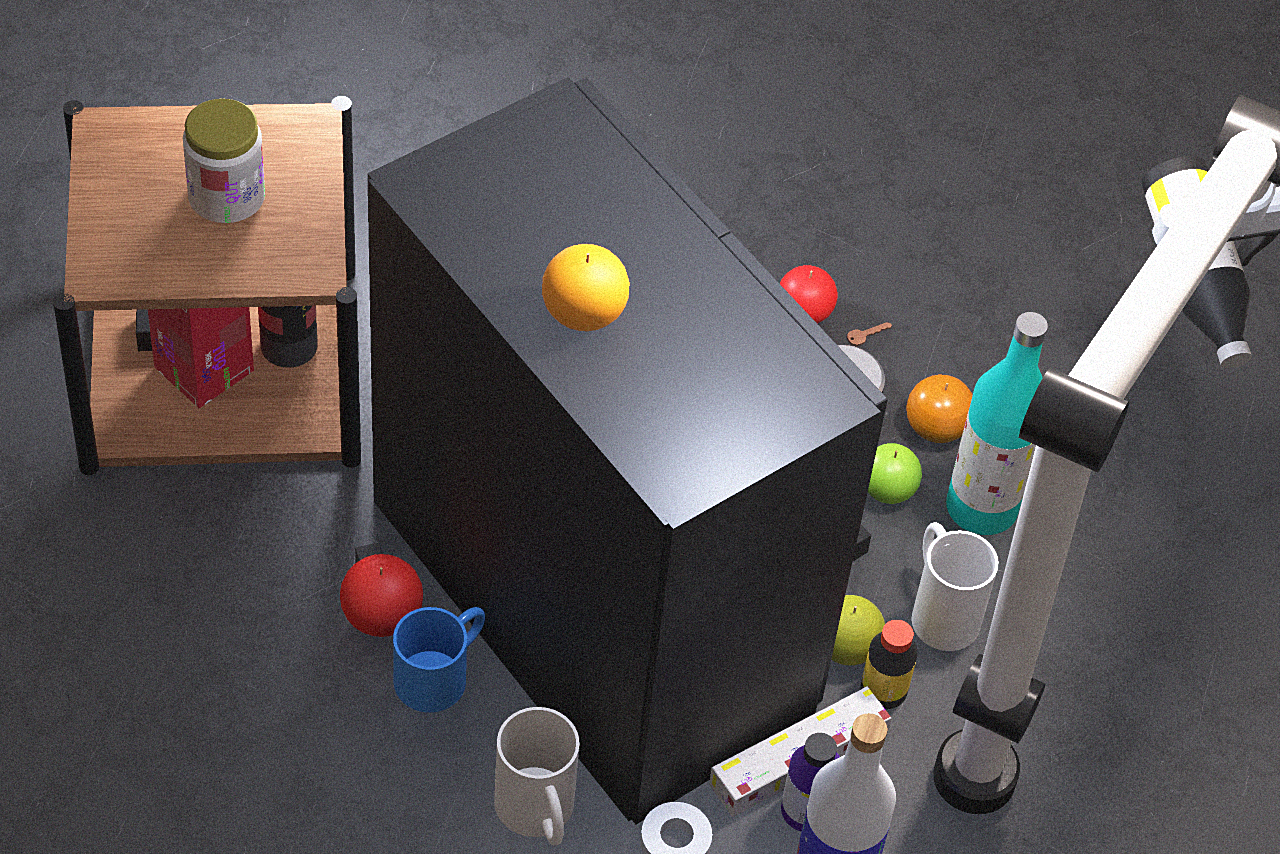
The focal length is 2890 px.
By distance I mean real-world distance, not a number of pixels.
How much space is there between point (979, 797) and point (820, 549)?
35.1 cm

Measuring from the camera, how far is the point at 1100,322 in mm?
3164

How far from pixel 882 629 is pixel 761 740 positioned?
16.7 cm

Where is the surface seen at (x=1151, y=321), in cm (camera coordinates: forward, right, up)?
(233.0, 41.2, 8.5)

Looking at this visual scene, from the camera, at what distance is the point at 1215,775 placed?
282.9cm

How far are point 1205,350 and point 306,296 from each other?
39.76 inches

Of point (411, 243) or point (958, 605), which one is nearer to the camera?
point (411, 243)

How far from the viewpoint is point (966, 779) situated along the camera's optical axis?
9.081 feet

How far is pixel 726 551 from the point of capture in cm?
245.1

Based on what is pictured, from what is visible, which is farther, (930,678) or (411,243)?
(930,678)

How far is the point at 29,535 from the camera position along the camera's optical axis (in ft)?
9.544

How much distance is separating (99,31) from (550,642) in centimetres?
105.1

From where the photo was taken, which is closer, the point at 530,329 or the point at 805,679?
the point at 530,329

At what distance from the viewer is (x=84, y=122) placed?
2.886 metres

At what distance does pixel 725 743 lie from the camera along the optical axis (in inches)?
108.27

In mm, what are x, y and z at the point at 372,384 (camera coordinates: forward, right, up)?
(2800, -259, 41)

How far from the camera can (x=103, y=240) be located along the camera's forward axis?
2.796m
